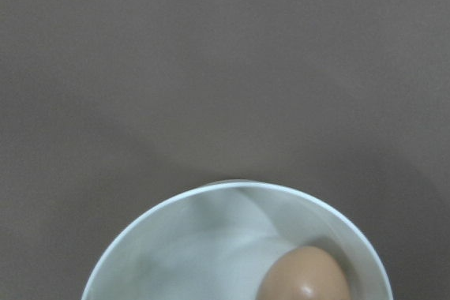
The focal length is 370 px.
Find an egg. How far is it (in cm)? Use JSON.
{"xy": [305, 280], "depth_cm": 15.1}
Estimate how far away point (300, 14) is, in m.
0.173
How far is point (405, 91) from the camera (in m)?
0.182
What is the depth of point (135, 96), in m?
0.170
